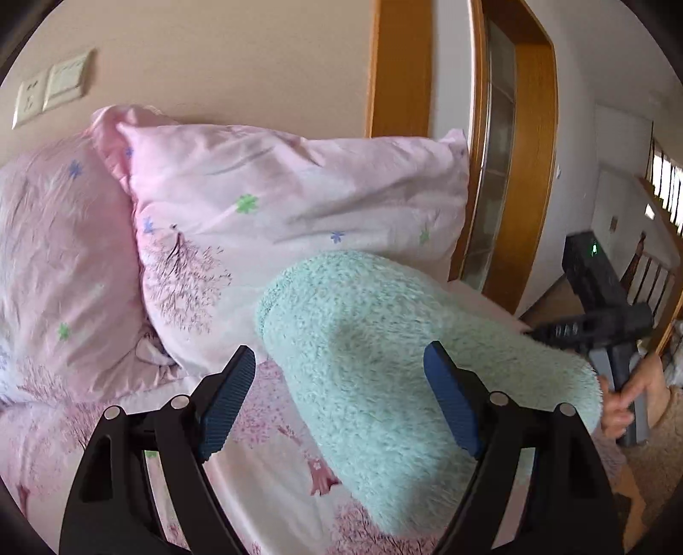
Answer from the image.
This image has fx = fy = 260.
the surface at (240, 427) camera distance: 0.250 metres
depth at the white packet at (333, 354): not in the image
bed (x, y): (265, 483)
